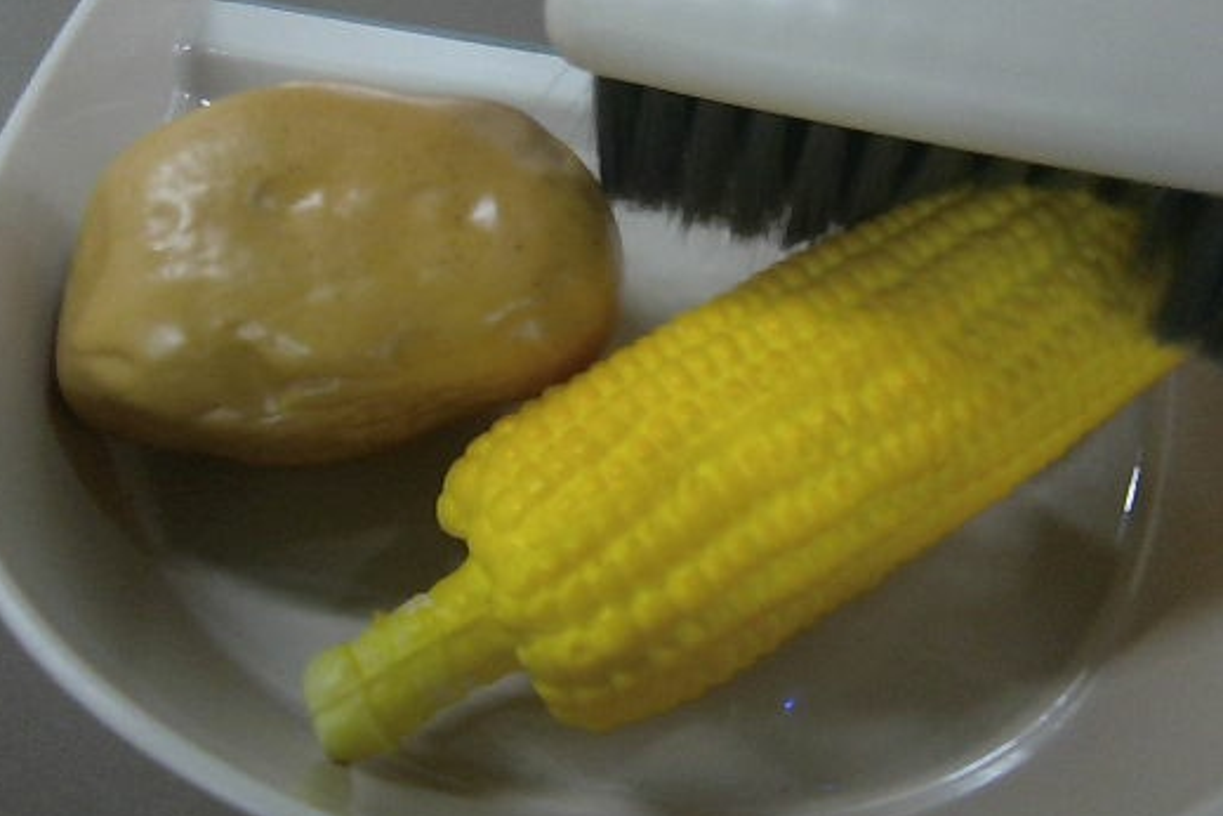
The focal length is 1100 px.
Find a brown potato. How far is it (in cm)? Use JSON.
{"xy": [321, 272], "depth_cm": 16.4}
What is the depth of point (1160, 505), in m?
0.200
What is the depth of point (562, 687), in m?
0.145
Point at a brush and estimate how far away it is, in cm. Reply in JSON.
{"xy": [818, 48], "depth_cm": 13.4}
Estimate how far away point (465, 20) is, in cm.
25.4
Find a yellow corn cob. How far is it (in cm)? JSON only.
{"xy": [736, 472], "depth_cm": 14.9}
